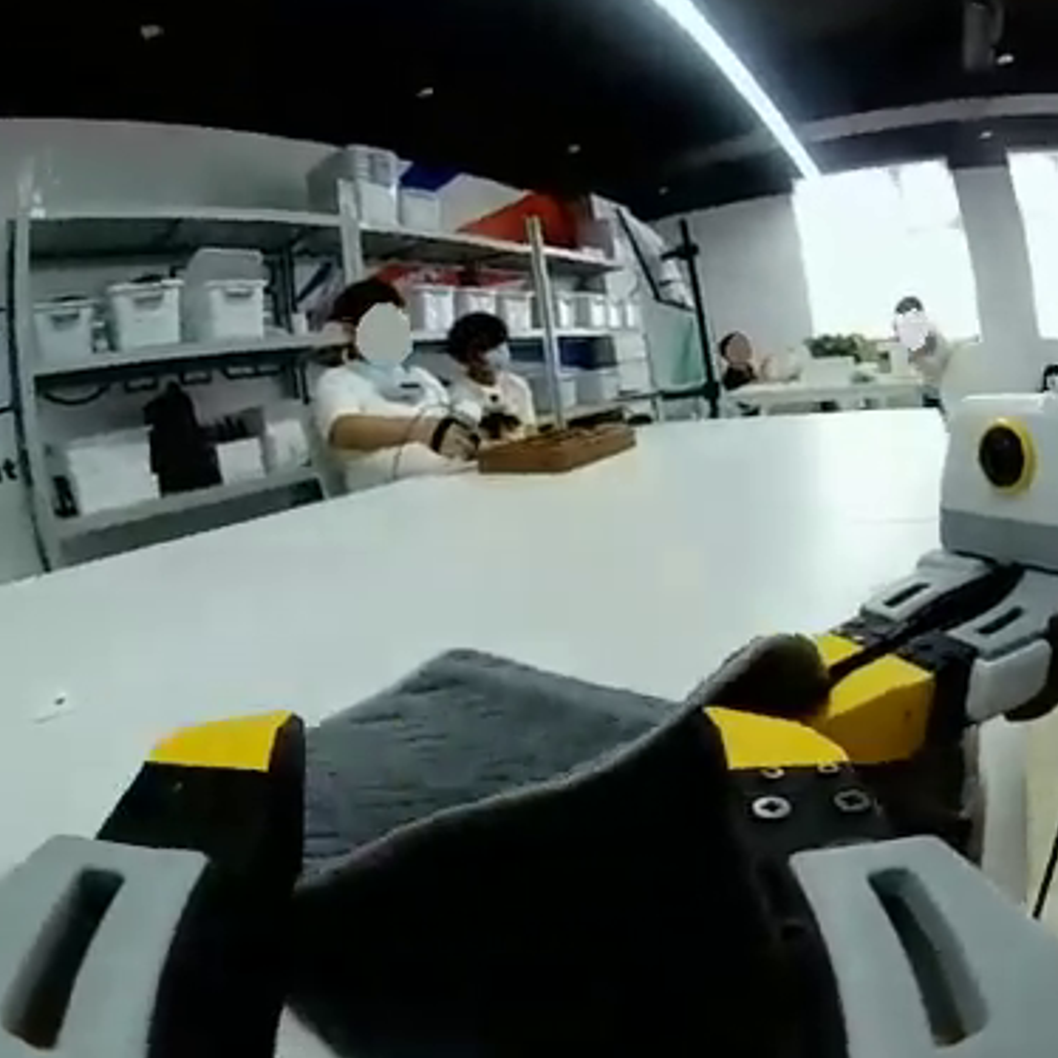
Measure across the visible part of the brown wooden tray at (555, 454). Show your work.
Real size ≈ 39.6 cm
Edges: (478, 462), (635, 442)
Size in pixels = √((635 - 478)² + (462 - 442)²) = 158 px
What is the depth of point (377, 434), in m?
1.594
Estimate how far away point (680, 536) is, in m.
0.680
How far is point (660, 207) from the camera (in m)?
5.722
